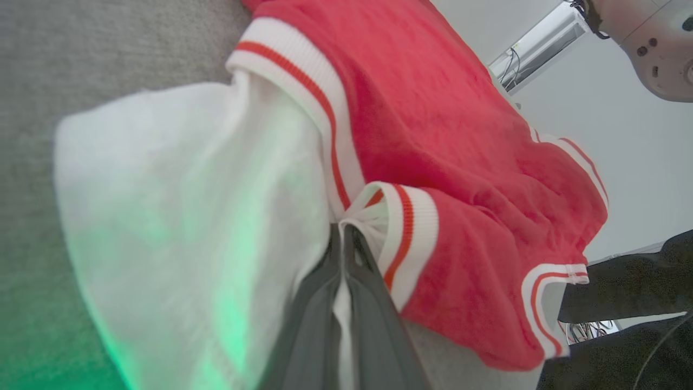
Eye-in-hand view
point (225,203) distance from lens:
67 millimetres
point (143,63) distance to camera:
68 millimetres
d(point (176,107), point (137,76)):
13 millimetres
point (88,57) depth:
61 millimetres
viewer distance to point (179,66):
74 millimetres
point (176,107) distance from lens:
67 millimetres
